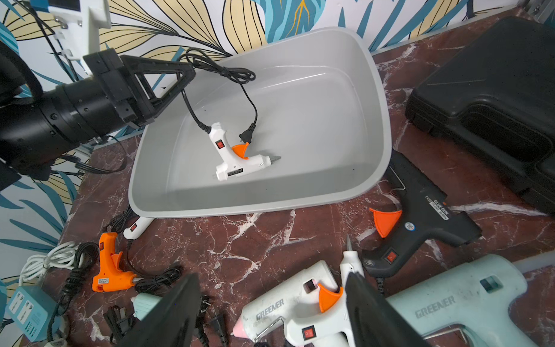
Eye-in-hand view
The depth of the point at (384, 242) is 28.3 cm.
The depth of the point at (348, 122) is 38.9 cm.
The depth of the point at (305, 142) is 40.2 cm.
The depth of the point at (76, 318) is 41.4 cm.
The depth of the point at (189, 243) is 40.1 cm.
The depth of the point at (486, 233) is 27.6 cm.
